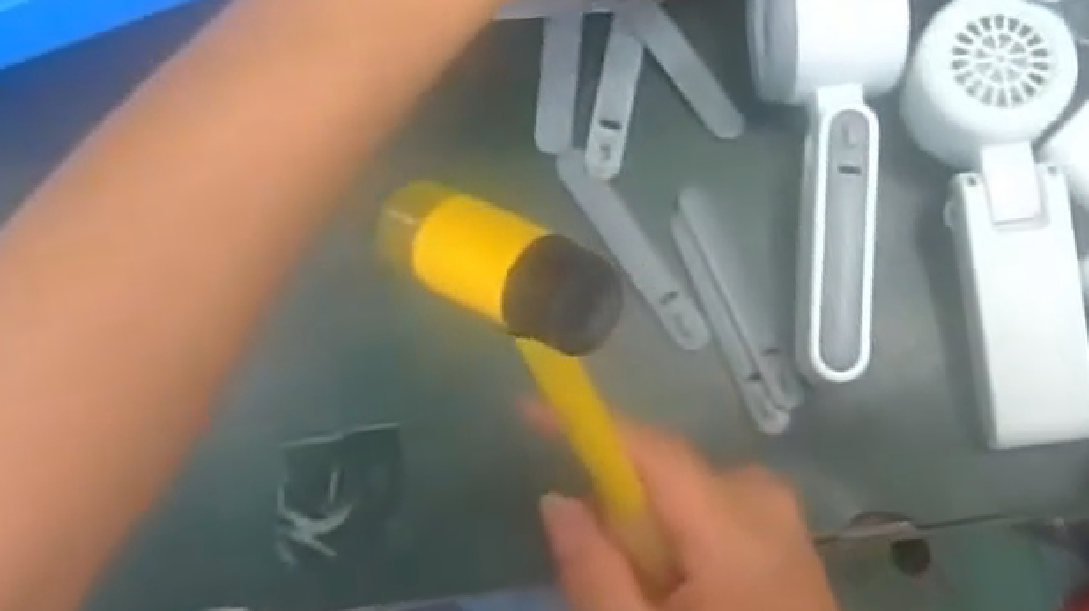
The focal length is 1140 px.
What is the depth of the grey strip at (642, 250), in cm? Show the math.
Edge pixels: (561, 153), (705, 348)
Physical size ≈ 9.7 cm
Apparent size = √((705 − 561)² + (348 − 153)²) = 242 px
Distance from the camera = focal length × physical size / apparent size = 1140 × 9.7 / 242 = 45.7 cm
